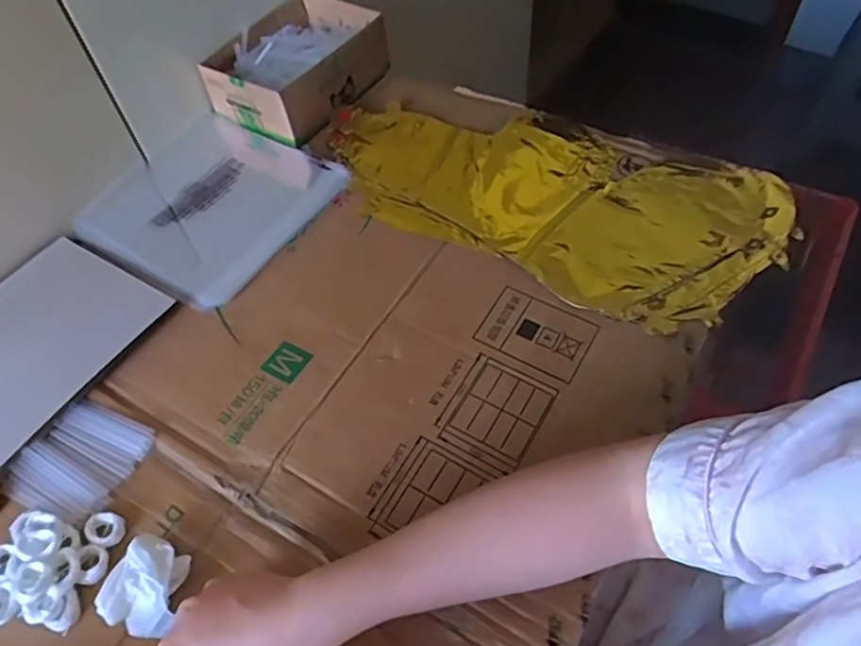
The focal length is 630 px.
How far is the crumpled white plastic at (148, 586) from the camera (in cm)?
41.8
